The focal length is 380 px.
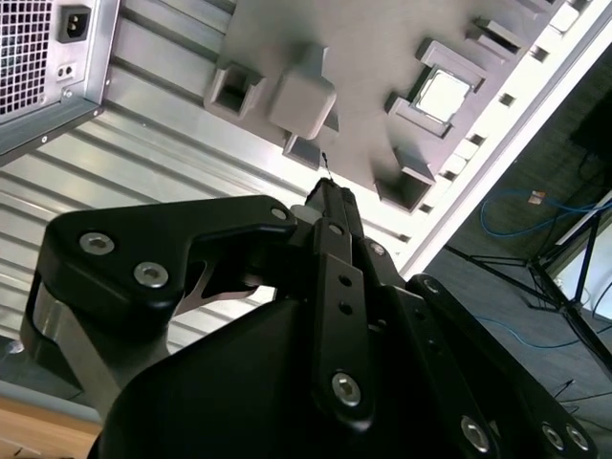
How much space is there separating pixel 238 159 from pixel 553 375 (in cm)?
204.7

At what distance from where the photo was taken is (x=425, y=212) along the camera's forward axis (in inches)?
15.14

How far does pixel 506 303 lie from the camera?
1.556 meters

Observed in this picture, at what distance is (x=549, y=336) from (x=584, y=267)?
695 mm

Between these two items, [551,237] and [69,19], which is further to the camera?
[551,237]

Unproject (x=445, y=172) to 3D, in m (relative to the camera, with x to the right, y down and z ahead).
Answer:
(0.134, -0.053, 0.362)

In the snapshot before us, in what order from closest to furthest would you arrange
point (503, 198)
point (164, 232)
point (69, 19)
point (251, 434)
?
point (251, 434) → point (164, 232) → point (69, 19) → point (503, 198)

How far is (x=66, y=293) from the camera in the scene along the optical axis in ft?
0.239

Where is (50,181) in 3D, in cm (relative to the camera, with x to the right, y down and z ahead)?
(-25.9, -4.7, 38.1)

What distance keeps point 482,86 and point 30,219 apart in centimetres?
46.4

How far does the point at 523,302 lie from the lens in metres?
1.549

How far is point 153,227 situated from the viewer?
3.39 inches

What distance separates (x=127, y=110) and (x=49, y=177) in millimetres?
119

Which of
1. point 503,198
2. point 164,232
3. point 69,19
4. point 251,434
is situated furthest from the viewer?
point 503,198

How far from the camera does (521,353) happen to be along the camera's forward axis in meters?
1.704

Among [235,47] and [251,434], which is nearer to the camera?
[251,434]

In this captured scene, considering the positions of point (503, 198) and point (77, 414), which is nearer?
point (77, 414)

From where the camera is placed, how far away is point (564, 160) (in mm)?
1214

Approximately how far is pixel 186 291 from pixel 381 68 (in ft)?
0.889

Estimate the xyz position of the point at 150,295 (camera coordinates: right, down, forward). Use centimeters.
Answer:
(-2.9, 1.3, 7.0)

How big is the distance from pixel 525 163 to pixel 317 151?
115.0cm

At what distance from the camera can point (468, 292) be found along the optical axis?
60.38 inches

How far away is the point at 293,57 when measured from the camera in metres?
0.305
